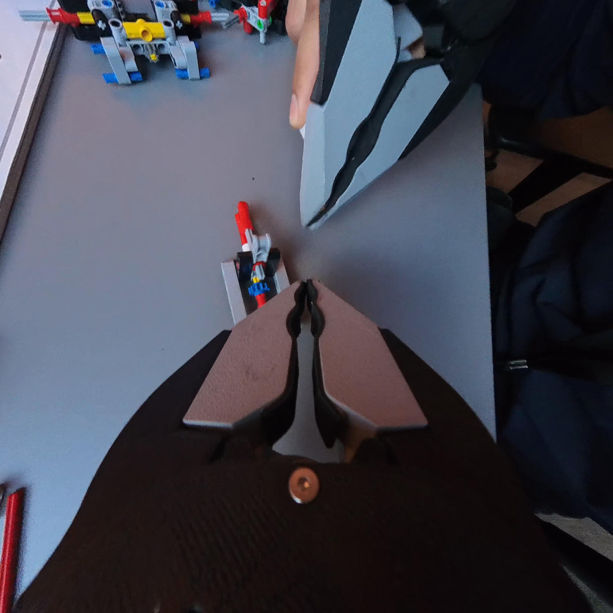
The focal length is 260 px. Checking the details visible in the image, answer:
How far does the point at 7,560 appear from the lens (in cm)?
11.9

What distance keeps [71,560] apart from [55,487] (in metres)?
0.133

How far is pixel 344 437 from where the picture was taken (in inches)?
2.83

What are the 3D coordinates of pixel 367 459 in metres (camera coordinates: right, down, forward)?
(0.013, 0.034, 0.057)

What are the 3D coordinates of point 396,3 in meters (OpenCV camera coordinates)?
(0.038, -0.127, 0.108)

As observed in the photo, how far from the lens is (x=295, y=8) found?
13.7 centimetres

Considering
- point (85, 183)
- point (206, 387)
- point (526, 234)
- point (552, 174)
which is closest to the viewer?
point (206, 387)

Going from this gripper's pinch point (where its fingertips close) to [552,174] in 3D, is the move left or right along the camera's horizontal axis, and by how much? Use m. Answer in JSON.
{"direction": "right", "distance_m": 0.373}

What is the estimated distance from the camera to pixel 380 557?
0.136 ft

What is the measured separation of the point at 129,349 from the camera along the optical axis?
5.94 inches

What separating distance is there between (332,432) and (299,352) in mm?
98

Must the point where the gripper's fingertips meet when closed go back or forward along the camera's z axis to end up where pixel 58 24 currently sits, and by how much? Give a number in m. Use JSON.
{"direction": "forward", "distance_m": 0.026}

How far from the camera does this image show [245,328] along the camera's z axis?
0.096 meters

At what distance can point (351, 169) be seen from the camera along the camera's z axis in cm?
15.0

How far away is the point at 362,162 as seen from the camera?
14.5 centimetres

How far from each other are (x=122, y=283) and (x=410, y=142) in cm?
19.0

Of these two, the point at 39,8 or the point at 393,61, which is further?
the point at 39,8

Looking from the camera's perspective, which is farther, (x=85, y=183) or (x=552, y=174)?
(x=552, y=174)

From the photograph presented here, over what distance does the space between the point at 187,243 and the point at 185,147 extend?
7.5cm

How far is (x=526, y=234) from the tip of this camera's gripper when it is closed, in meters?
0.349

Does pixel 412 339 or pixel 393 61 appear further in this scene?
pixel 412 339

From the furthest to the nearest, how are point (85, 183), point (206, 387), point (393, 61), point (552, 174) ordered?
point (552, 174), point (85, 183), point (393, 61), point (206, 387)

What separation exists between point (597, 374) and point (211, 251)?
0.277 meters

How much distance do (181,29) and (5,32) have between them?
0.113 m

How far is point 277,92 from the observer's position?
0.699 feet

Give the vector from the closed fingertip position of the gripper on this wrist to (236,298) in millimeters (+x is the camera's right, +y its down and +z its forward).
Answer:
(-45, 10, 13)

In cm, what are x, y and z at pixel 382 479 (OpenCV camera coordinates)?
(1.5, 3.4, 5.1)
